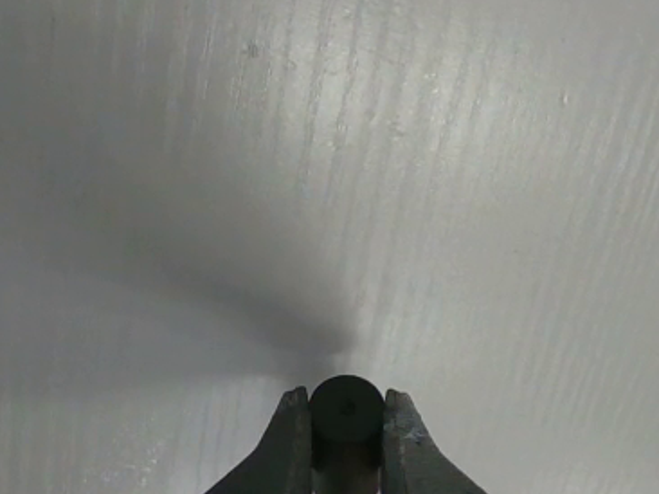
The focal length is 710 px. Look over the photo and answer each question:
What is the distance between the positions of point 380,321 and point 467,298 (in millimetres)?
21

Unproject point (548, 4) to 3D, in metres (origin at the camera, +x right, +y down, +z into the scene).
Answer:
(0.043, -0.048, 0.143)

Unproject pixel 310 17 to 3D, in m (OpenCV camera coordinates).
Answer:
(-0.003, -0.042, 0.134)

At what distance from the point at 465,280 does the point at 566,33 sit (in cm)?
5.5

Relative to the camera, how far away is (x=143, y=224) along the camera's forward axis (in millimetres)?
141

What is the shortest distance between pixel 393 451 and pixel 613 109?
0.094 m

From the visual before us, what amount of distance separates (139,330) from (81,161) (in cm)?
3.6

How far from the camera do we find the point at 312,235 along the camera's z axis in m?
0.149

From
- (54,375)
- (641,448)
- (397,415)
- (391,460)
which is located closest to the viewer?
(391,460)

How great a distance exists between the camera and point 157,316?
0.147 meters

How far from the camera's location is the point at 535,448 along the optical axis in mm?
183

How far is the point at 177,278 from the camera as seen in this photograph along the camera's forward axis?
145 millimetres

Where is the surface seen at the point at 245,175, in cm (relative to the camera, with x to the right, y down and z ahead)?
(-1.6, -1.4, 14.2)

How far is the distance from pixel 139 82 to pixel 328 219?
4.4cm

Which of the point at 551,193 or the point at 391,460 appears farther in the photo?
the point at 551,193

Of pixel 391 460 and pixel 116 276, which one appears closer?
pixel 391 460

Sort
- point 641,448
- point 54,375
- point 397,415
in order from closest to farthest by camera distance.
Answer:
point 397,415
point 54,375
point 641,448

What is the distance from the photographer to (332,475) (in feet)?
0.444

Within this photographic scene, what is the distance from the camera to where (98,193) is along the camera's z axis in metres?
0.137

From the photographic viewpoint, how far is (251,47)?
13.4 centimetres

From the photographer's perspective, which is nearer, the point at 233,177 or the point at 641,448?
the point at 233,177

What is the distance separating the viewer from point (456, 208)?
0.154 meters
